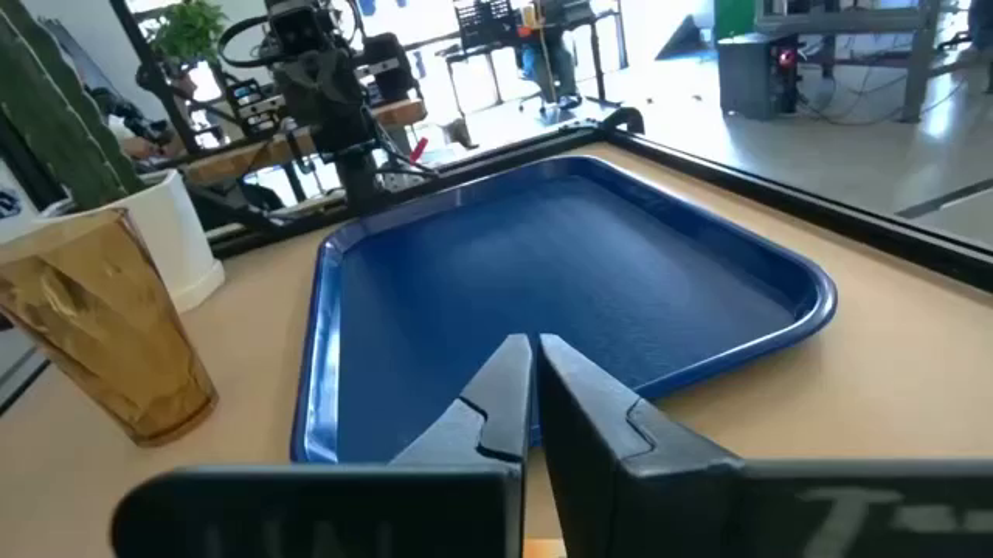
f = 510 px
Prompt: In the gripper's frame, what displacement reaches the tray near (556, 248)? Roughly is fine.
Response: Right 5 cm, down 9 cm, forward 38 cm

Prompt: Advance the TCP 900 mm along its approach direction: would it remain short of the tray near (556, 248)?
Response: No

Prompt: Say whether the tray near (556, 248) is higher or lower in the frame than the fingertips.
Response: Higher

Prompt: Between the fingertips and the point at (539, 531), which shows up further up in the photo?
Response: The fingertips

